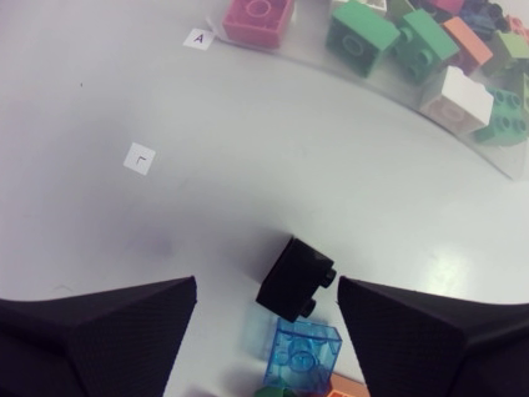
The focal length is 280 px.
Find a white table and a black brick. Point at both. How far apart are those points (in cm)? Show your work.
White table: at (70, 101), depth ≈ 15.7 cm
Black brick: at (297, 277), depth ≈ 11.3 cm
Offset in the image plane ≈ 18.8 cm
Depth offset = 15.7 - 11.3 = 4.4 cm
Straight-line distance = sqrt(offset in the image plane^2 + depth offset^2) = sqrt(18.8^2 + 4.4^2) = 19.3 cm
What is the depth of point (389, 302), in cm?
7.4
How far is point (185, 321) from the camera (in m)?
0.101
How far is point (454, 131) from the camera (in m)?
0.134
